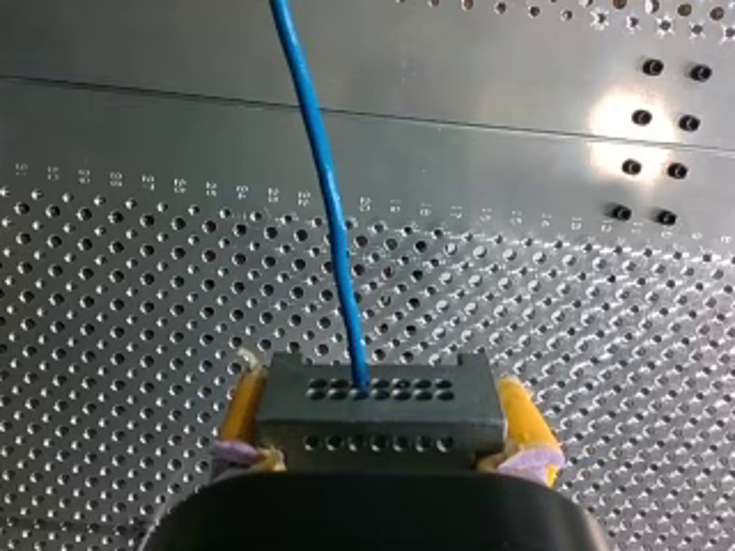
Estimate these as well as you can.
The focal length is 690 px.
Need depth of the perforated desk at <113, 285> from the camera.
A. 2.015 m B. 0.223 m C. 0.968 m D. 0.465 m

D

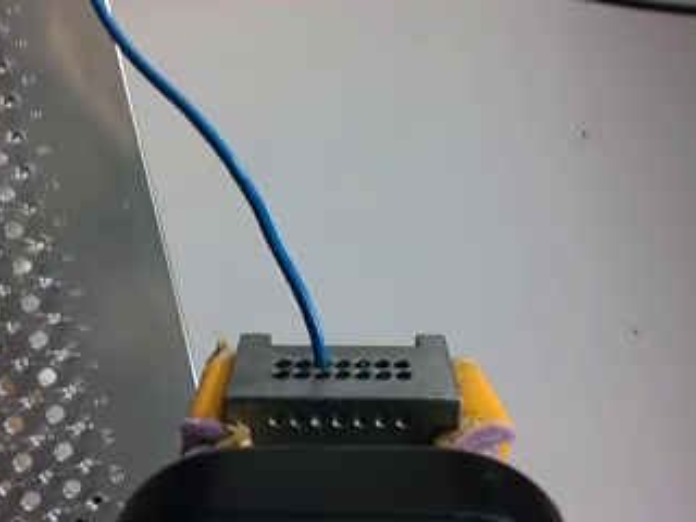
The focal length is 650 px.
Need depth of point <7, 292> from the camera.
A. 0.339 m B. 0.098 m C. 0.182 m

A

